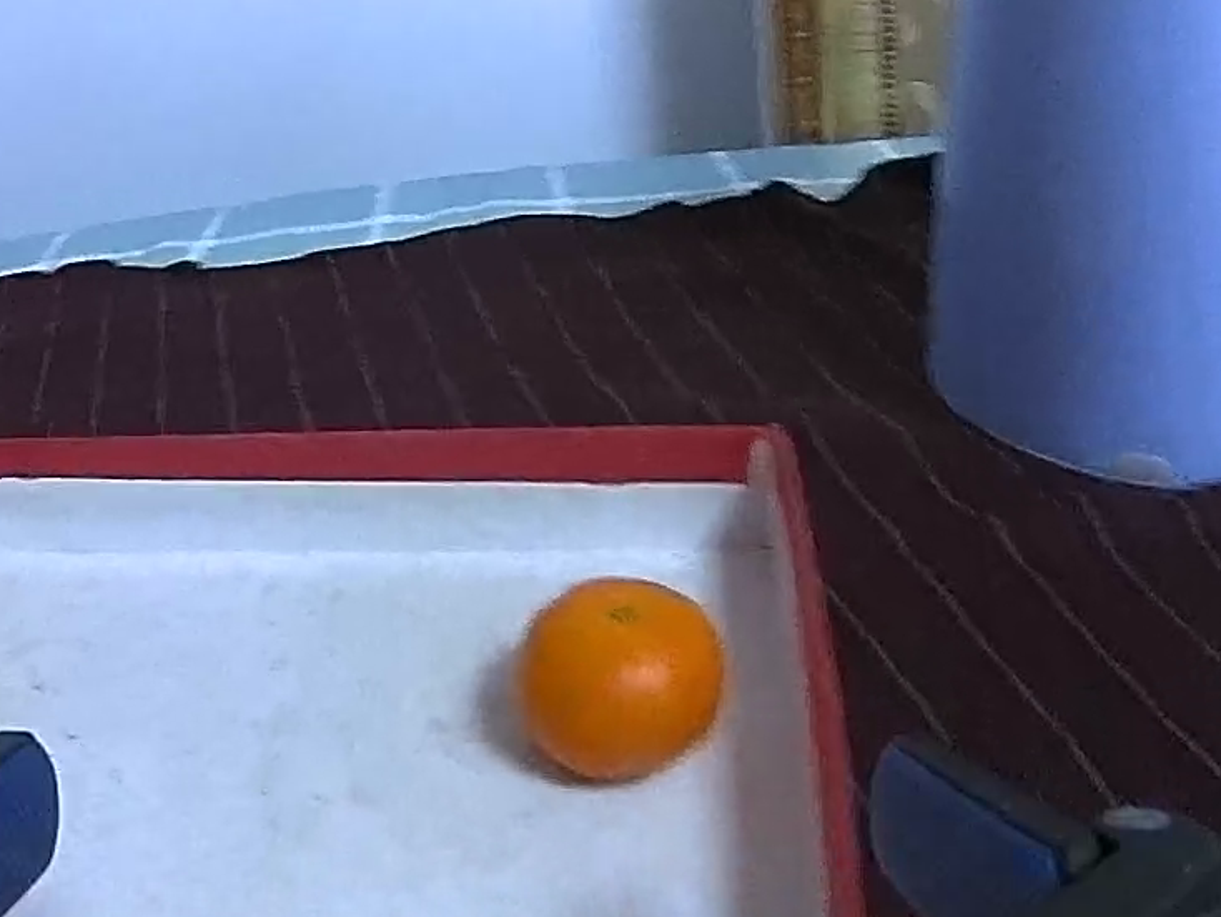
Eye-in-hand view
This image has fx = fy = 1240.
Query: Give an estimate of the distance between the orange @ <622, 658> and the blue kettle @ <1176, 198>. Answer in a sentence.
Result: The blue kettle @ <1176, 198> lies at a distance from the orange @ <622, 658> of about 20.1 centimeters.
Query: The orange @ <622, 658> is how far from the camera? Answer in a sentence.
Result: From where the picture was taken, the orange @ <622, 658> is about 23.6 centimeters away.
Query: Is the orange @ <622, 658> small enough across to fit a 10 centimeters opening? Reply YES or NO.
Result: YES
